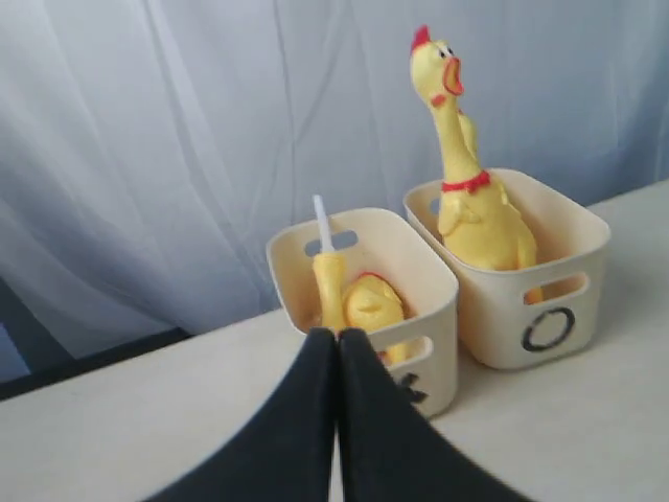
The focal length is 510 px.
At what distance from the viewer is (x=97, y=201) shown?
0.803 m

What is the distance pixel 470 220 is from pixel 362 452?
494 millimetres

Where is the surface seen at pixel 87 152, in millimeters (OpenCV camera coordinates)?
(-361, -111, 761)

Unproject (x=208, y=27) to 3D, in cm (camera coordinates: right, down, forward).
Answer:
(-17.3, -27.7, 71.8)

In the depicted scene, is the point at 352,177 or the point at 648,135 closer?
the point at 352,177

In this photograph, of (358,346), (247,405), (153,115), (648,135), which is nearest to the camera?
(358,346)

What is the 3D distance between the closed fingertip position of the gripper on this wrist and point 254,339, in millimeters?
632

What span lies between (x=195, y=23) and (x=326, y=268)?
0.385m

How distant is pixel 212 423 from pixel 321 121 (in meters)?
0.468

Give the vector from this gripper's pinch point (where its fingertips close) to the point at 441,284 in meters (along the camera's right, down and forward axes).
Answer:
(0.116, 0.030, 0.439)

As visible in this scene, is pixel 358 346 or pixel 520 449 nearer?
pixel 358 346

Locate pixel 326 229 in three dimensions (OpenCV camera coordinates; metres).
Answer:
(-0.009, 0.003, 0.688)

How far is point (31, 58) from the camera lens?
27.11 inches

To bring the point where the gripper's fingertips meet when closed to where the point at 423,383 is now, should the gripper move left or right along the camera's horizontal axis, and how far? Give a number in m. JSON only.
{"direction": "right", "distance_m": 0.092}

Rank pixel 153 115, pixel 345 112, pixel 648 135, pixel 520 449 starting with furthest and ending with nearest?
1. pixel 648 135
2. pixel 345 112
3. pixel 153 115
4. pixel 520 449

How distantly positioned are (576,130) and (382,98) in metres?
0.405

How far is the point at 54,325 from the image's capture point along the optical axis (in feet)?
3.267

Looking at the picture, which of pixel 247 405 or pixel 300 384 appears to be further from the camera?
pixel 247 405

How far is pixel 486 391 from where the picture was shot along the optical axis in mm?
584

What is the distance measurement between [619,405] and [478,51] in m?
0.570

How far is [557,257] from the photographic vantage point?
66.5cm

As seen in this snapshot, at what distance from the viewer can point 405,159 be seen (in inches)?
35.27

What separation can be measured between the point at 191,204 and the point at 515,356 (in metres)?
0.531

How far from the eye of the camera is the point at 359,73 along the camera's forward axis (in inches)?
31.81

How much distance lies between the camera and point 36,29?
0.674m

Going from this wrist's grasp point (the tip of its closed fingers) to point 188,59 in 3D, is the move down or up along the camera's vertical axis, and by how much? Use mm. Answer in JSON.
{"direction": "up", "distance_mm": 269}

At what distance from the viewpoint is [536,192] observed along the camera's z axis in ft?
2.277
